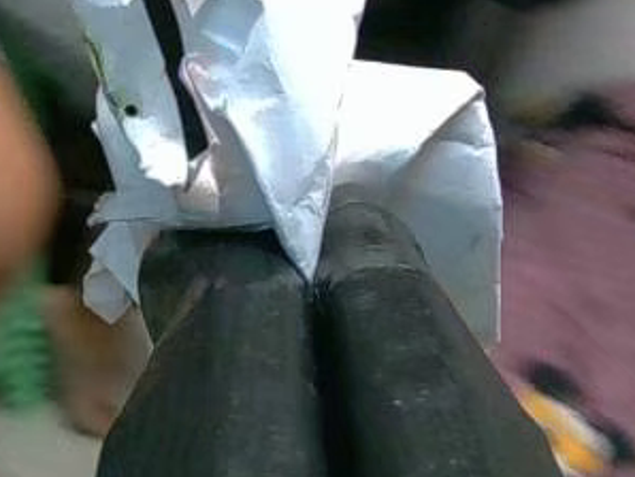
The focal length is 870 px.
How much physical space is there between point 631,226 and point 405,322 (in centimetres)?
101.8

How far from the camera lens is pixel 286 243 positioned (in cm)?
7.8

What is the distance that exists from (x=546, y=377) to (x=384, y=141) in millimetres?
687

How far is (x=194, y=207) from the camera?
0.08 meters

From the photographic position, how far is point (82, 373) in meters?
0.96

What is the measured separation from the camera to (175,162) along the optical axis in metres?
0.08

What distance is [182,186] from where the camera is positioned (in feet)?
0.26

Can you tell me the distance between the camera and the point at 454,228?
0.360 ft

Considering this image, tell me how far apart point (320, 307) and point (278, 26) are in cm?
2.6

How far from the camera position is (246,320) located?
6.8cm

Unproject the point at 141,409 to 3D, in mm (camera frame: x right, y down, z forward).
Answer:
(-13, 13, 63)

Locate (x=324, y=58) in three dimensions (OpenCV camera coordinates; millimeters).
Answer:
(1, -17, 80)

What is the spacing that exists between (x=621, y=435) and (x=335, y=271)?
27.05 inches

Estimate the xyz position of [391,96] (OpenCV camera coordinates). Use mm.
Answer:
(8, -16, 100)

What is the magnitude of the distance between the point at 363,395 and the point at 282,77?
30mm

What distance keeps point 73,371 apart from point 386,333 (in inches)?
37.20

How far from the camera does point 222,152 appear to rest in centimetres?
7.8

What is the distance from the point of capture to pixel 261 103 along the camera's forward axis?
3.05 inches
